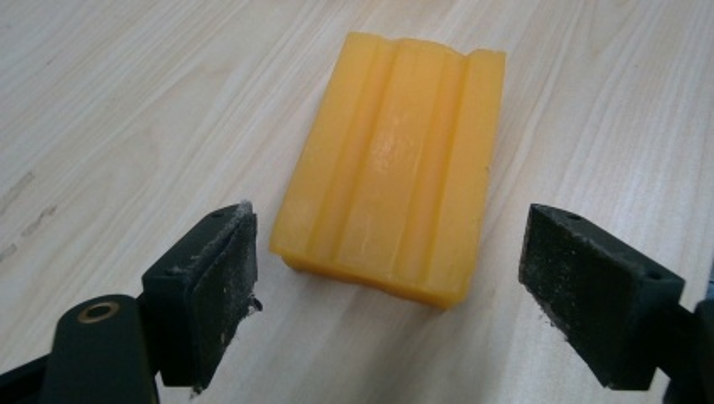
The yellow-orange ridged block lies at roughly 0.135 m from the camera.
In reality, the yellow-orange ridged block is 0.069 m wide.
